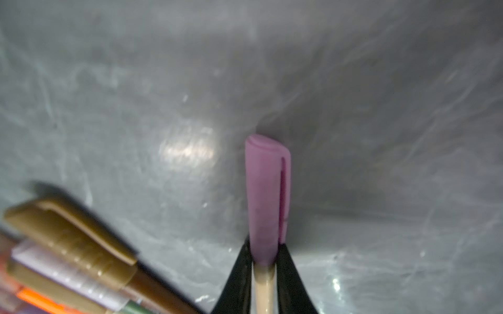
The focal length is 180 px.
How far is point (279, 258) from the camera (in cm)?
8.0
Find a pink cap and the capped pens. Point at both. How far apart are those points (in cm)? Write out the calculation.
Pink cap: pixel (265, 195), depth ≈ 7.1 cm
Capped pens: pixel (71, 239), depth ≈ 8.0 cm
Offset across the image ≈ 9.1 cm
Depth offset = 8.0 - 7.1 = 0.9 cm
Total distance = √(offset across the image² + depth offset²) = √(9.1² + 0.9²) = 9.1 cm
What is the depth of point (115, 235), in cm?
9.2
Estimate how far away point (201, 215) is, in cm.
8.6
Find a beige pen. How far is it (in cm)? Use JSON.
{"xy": [263, 288], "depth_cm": 9.4}
